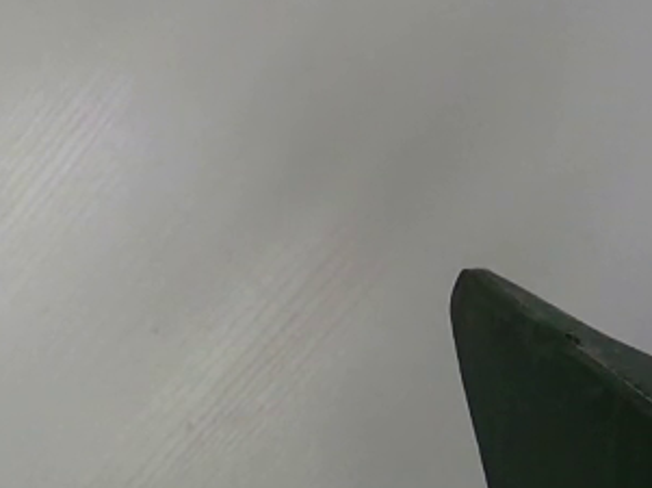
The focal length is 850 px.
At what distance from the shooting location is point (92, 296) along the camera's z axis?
337mm

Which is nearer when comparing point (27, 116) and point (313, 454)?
point (313, 454)

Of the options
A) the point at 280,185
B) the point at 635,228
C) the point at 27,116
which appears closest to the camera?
the point at 635,228

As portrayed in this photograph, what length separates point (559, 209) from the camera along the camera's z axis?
1.023 ft

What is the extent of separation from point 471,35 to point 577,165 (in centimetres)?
6.3

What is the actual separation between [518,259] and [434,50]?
0.278 ft

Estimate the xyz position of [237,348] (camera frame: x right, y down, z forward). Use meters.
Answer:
(-0.034, 0.039, 0.324)

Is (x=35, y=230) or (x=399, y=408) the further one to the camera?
(x=35, y=230)

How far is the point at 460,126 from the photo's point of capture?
32.2cm

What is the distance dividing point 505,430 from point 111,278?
234 mm

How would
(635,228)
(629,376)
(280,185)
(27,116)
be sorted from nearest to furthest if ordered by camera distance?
(629,376)
(635,228)
(280,185)
(27,116)

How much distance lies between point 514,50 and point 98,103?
0.553 ft

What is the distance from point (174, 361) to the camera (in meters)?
0.33

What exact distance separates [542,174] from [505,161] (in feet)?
0.04

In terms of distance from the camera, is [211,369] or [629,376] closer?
[629,376]

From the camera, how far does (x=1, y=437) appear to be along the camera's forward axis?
33.5 cm

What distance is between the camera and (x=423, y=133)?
1.063ft

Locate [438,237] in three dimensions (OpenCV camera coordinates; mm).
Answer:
(40, -3, 317)

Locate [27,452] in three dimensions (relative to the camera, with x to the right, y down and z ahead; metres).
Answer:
(-0.119, 0.083, 0.332)

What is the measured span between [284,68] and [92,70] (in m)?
0.09

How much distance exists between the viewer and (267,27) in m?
0.34

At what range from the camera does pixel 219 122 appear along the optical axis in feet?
1.11

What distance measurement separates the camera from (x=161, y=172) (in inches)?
13.37
